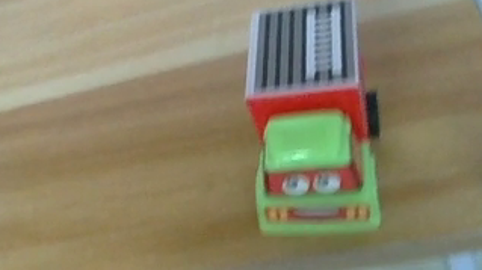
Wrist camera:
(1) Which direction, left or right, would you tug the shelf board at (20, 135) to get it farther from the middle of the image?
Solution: left
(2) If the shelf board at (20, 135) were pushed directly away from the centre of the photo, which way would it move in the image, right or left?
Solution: left
